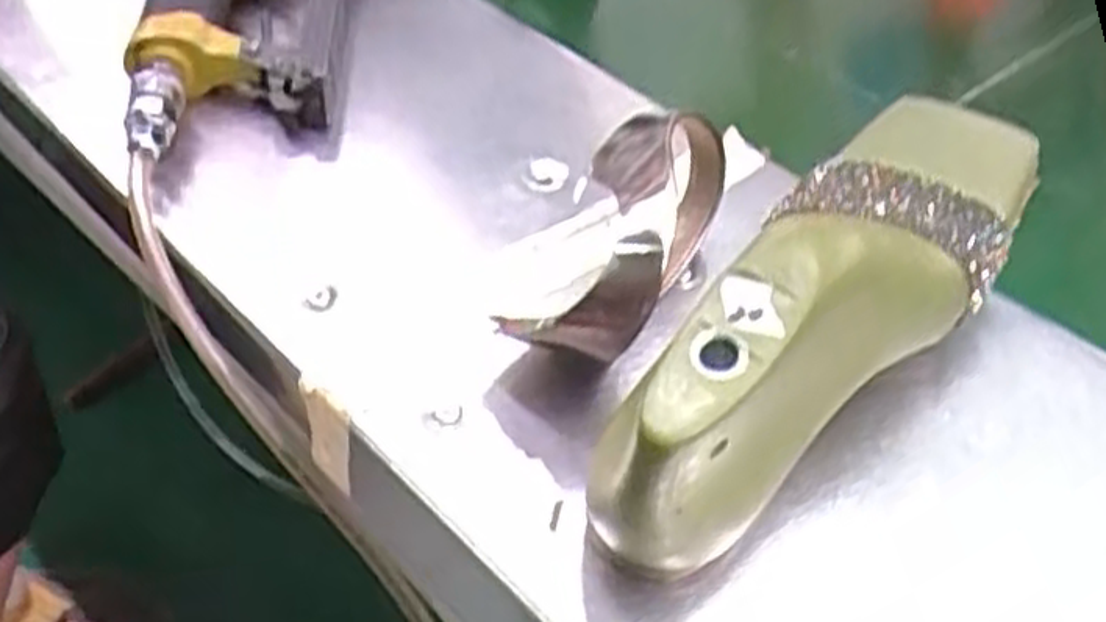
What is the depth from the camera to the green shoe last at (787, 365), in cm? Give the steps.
Edge pixels: (594, 532), (1014, 126)
Physical span across the line of sight: about 20.1 cm
Span in the image = sqrt((1014 - 594)^2 + (532 - 126)^2) = 584 px
Focal length: about 1080 px
Depth = focal length * physical span / span in the image = 1080 * 20.1 / 584 = 37.2 cm
